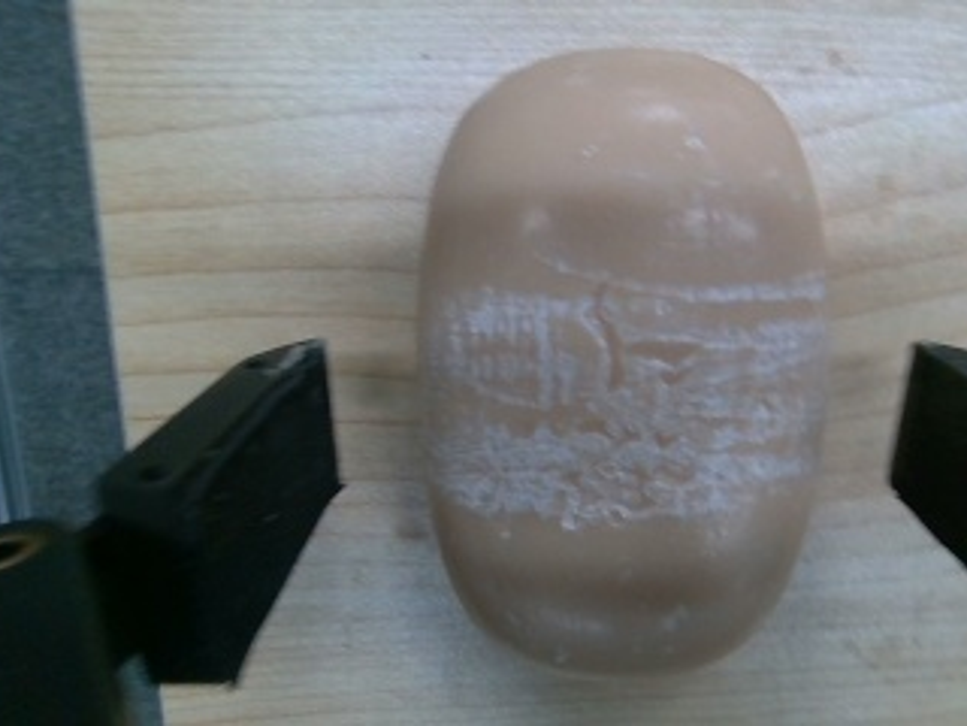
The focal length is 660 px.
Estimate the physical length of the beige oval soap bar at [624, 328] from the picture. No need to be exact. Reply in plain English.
The longest visible dimension of the beige oval soap bar at [624, 328] is 81 millimeters.
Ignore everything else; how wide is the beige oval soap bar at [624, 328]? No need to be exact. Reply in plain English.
The beige oval soap bar at [624, 328] has a width of 53 millimeters.
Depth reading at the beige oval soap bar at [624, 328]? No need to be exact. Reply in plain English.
The photo places the beige oval soap bar at [624, 328] at a depth of 80 millimeters.
